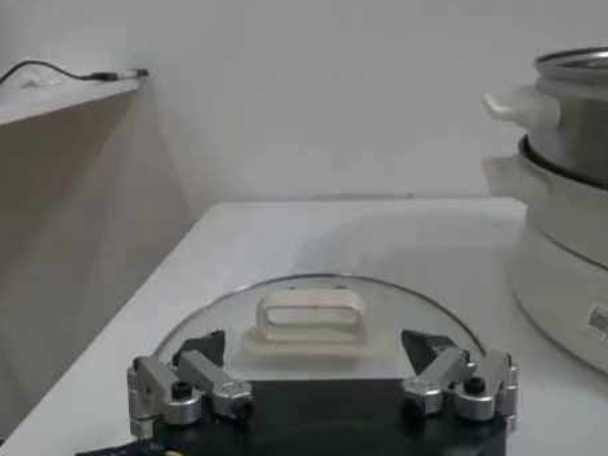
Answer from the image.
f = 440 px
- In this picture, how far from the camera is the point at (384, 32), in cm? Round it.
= 63
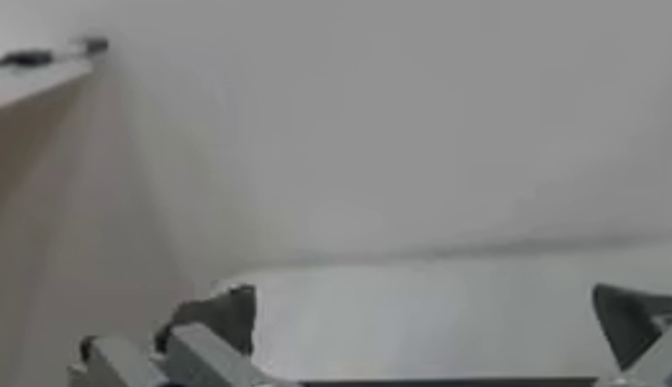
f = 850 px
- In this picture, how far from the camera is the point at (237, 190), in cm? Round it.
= 75
